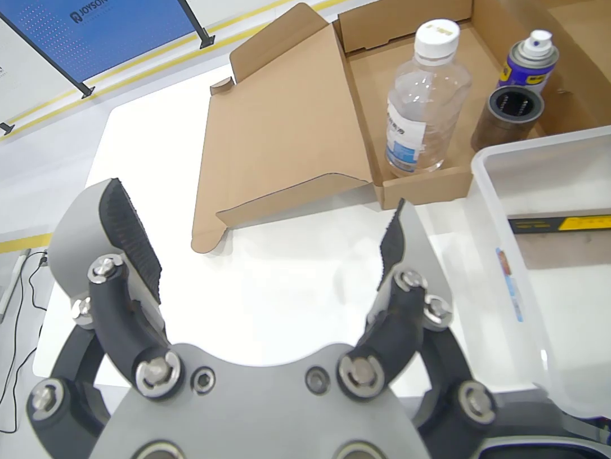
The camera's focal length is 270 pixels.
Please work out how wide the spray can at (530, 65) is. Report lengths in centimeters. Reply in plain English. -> The real width of the spray can at (530, 65) is roughly 4.6 cm.
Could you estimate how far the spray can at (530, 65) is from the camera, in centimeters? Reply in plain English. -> The spray can at (530, 65) is at a depth of 25.1 cm.
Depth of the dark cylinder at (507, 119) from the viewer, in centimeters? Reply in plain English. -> Relative to the camera, the dark cylinder at (507, 119) sits at a depth of 25.7 cm.
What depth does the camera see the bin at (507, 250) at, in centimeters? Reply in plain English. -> The bin at (507, 250) is at a depth of 19.5 cm.
